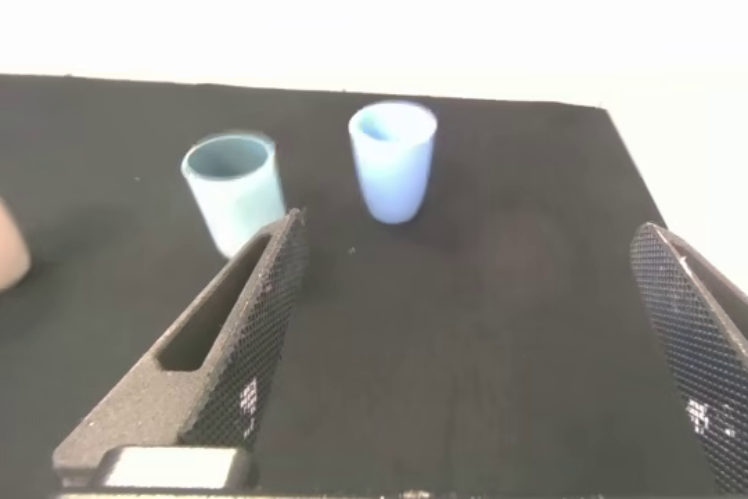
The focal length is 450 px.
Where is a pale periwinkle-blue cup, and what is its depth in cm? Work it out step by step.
Position in the image: (392, 126)
Edge pixels: (392, 101), (392, 223)
Size in pixels = 223 − 101 = 122 px
Physical size ≈ 12.2 cm
Distance from the camera = focal length × physical size / size in pixels = 450 × 12.2 / 122 = 45.0 cm
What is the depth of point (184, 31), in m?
0.64
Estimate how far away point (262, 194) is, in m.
0.37
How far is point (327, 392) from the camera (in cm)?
33.5
